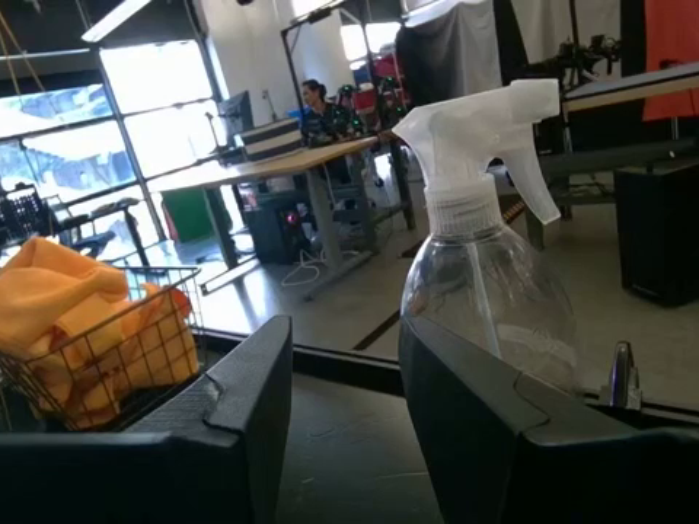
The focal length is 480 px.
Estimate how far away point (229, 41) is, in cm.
473.8
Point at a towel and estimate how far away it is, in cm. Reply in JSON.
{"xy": [54, 297], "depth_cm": 46.6}
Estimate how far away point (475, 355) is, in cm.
8.2
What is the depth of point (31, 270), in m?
0.481
